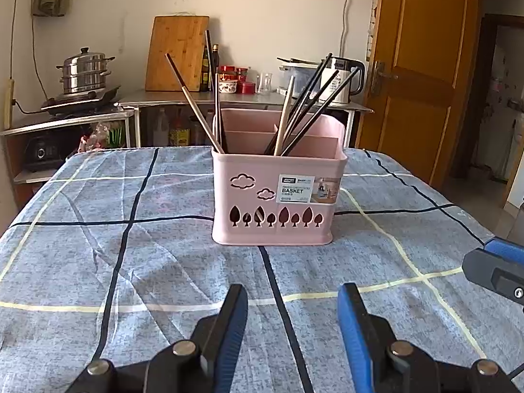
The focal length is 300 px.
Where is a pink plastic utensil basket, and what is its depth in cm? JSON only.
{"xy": [269, 200], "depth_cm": 32.4}
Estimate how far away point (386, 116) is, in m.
1.53
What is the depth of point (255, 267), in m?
0.30
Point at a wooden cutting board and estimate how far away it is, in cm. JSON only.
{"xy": [179, 36], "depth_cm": 127.9}
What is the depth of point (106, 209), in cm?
35.7
